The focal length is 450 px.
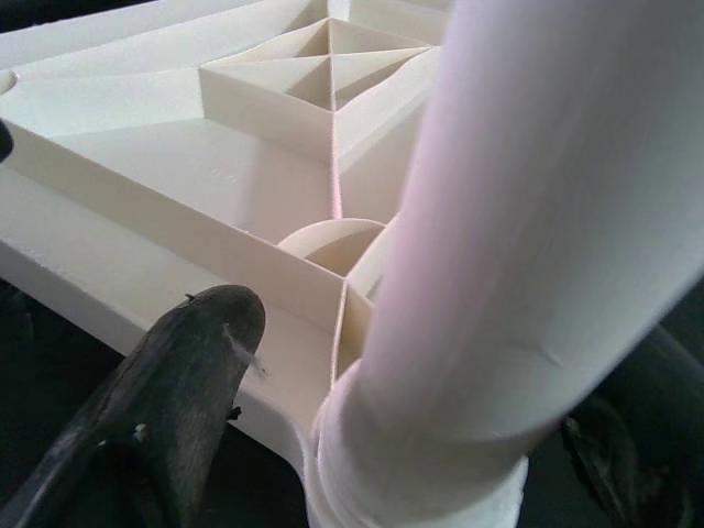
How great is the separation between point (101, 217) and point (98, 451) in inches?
5.15

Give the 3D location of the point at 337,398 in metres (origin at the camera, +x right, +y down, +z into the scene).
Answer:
(-0.003, 0.025, 0.078)

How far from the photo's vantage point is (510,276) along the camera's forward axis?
5.3 centimetres

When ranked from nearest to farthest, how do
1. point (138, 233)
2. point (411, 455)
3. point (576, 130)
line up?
point (576, 130) → point (411, 455) → point (138, 233)

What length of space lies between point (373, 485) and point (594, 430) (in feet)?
0.112

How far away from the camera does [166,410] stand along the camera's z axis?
61 mm

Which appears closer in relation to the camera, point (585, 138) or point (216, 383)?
point (585, 138)

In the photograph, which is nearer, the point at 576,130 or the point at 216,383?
the point at 576,130

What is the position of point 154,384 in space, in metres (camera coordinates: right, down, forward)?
(-0.028, 0.017, 0.062)

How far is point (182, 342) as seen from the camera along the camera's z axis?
0.225 feet

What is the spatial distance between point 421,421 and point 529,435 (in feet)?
0.053

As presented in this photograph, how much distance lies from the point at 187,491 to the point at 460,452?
0.126 feet

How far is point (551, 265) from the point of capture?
0.051 m

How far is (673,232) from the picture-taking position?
0.048m

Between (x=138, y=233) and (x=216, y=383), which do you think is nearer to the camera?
(x=216, y=383)

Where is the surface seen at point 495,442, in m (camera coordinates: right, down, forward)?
(0.020, 0.025, 0.061)

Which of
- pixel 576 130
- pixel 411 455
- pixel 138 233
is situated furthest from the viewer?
pixel 138 233

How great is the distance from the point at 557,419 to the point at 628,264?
0.026 metres

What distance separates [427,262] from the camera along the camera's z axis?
2.24 inches

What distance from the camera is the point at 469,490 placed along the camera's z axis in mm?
67

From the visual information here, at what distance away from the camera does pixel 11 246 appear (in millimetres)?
141

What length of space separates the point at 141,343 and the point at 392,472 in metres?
0.044

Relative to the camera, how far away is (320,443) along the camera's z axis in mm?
83
